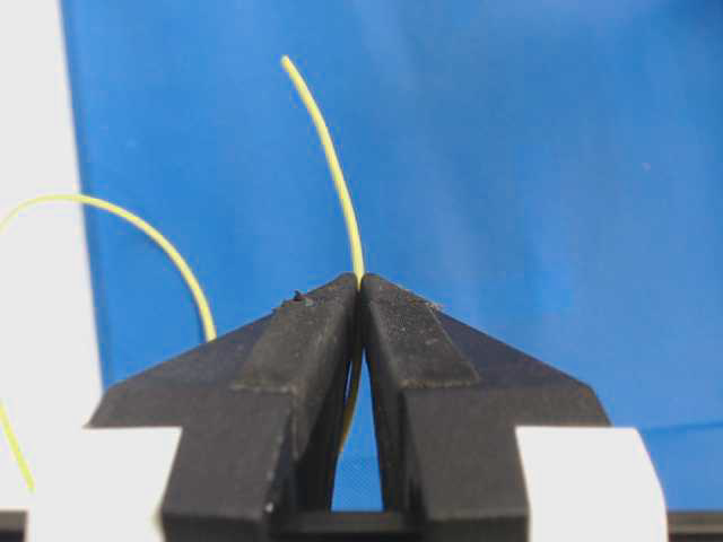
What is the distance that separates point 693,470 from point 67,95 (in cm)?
28.9

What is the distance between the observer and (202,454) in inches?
2.66

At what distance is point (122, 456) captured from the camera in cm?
6.7

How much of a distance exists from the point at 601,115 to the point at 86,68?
21.0cm

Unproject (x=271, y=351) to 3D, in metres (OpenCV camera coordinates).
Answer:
(-0.010, 0.011, 0.094)

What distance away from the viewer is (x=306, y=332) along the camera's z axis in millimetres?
105

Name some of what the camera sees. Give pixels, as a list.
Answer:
- solder [333, 168]

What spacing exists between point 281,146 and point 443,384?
0.700ft

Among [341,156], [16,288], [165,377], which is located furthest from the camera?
[341,156]

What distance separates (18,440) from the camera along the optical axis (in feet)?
0.83

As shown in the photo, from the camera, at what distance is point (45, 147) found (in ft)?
0.87

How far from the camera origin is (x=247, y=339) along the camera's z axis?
0.10 m

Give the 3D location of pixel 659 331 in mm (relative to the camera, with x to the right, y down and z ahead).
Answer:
(129, 27, 298)

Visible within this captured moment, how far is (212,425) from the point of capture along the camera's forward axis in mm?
71

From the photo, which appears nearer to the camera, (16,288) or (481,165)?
(16,288)

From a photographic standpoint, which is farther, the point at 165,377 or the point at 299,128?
the point at 299,128

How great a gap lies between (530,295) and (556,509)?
0.773ft

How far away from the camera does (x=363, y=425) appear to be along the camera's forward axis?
0.28 m
